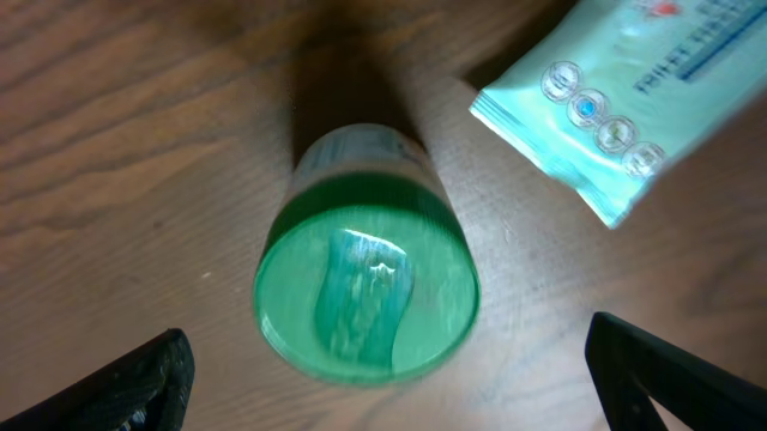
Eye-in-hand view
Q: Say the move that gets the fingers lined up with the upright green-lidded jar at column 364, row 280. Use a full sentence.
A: Depth aside, aligning with the upright green-lidded jar at column 364, row 280 needs a move of 0.4 cm to the left and 1.0 cm up.
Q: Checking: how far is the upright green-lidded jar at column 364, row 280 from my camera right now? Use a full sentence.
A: From the lens, the upright green-lidded jar at column 364, row 280 is about 10.7 cm away.
